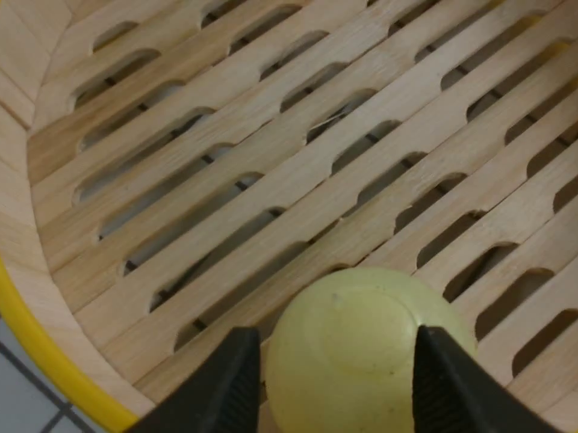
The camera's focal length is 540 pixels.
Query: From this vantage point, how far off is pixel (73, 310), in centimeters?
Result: 17.0cm
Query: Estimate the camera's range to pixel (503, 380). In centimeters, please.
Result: 15.7cm
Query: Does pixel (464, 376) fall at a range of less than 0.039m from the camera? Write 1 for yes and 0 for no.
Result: 0
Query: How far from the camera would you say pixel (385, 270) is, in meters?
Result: 0.164m
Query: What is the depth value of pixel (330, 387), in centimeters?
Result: 13.8cm
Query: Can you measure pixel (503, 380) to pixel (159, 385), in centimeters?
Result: 10.2cm
